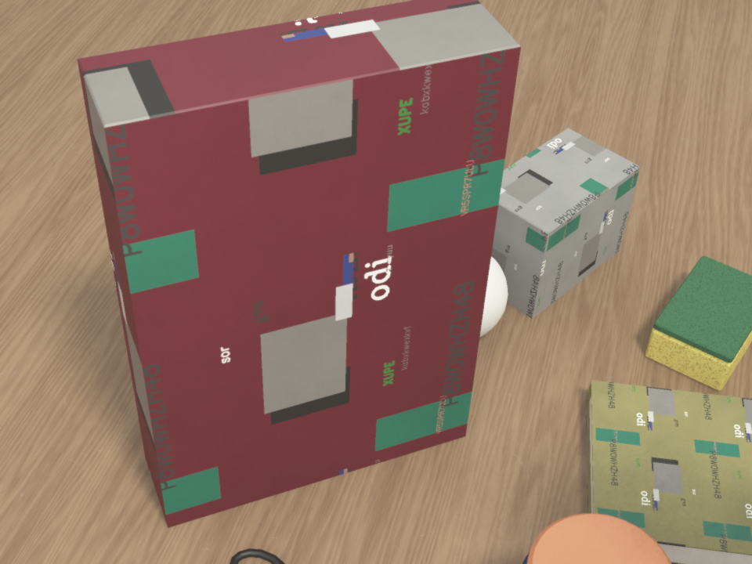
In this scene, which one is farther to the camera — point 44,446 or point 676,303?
point 676,303

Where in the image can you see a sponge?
[705, 323]

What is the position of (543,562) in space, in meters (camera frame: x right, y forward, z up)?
(0.076, 0.507, -0.128)

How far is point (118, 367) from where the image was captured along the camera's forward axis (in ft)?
2.431

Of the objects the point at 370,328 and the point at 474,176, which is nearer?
the point at 474,176

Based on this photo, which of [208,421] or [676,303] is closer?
[208,421]

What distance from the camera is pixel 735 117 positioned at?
0.981m

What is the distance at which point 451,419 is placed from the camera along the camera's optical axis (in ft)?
2.262

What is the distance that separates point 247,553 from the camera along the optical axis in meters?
0.635

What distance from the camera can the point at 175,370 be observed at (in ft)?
1.857

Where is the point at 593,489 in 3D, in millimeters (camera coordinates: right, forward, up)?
(128, 657, -122)

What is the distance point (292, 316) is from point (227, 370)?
46 mm

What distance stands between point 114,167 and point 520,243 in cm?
35.5

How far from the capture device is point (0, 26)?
1.050 meters

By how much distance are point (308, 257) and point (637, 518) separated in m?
0.254

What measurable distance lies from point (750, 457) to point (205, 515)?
1.083ft

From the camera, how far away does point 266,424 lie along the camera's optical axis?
62.3cm

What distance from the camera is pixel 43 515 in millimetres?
655
